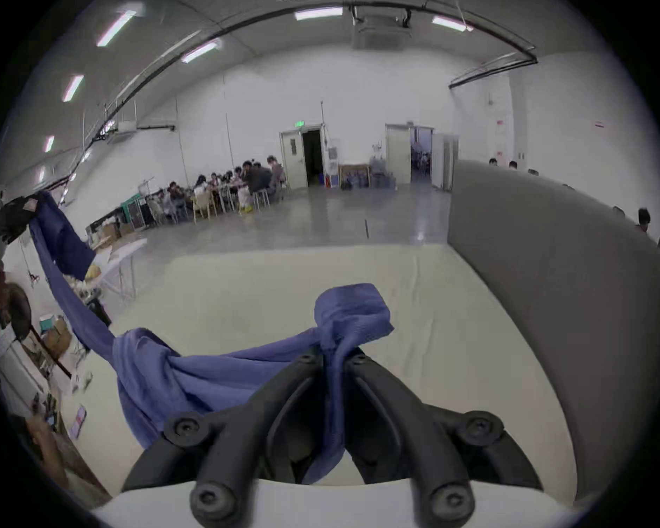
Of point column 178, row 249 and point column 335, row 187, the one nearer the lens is point column 178, row 249.
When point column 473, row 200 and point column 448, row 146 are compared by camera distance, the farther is point column 448, row 146.
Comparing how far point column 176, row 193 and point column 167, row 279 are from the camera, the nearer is point column 167, row 279.
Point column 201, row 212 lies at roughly 4.82 m from the camera.
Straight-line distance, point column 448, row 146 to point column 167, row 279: 6.94 m.
